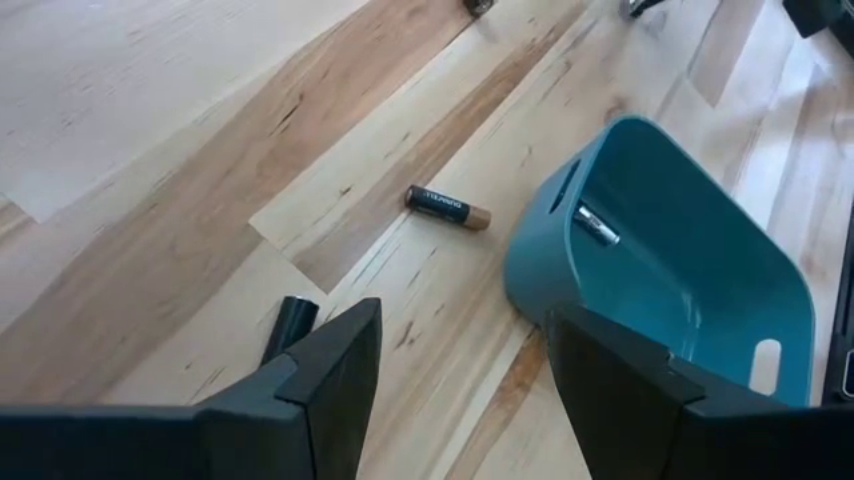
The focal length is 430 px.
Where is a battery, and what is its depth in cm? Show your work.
Position in the image: (447, 207)
Endpoints: (406, 194), (488, 222)
Size in the image = √((488 - 406)² + (222 - 194)²) = 87 px
Physical size ≈ 4.4 cm
Depth = focal length · physical size / size in the image = 430 · 4.4 / 87 = 21.7 cm
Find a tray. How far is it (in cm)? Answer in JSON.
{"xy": [667, 272], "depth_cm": 26.8}
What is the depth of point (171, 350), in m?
0.154
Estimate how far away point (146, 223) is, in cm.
16.0
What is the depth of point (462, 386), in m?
0.198
